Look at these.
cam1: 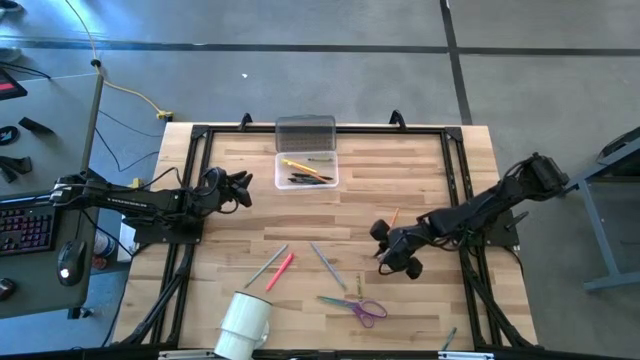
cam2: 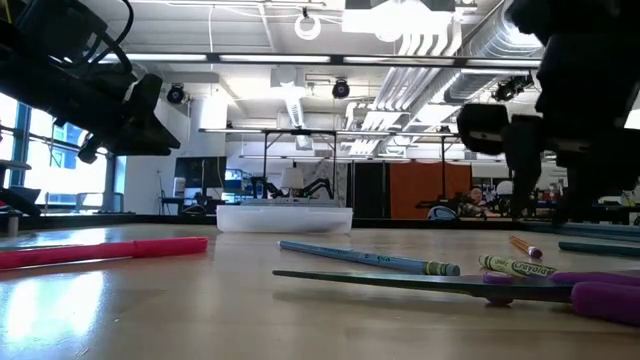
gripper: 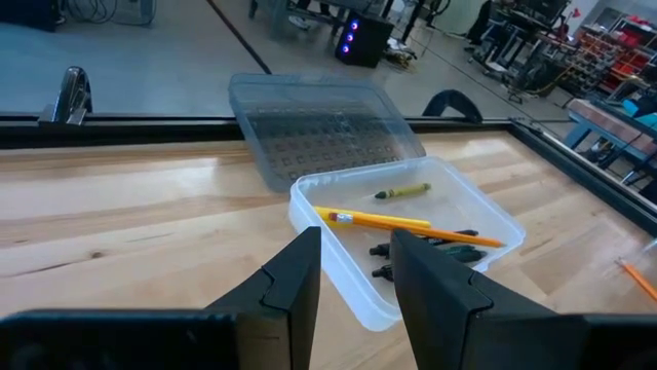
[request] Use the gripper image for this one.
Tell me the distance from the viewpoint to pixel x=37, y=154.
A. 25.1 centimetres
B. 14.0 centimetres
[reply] A
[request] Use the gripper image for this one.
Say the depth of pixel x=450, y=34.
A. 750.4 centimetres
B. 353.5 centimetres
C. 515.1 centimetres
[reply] C
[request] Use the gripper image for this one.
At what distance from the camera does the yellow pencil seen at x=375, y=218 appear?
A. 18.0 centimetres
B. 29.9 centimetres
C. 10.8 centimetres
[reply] B
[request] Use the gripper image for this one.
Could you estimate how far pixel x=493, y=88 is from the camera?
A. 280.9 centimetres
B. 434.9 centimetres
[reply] B
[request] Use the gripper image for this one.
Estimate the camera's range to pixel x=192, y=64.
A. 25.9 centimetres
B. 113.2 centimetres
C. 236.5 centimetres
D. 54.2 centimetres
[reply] C
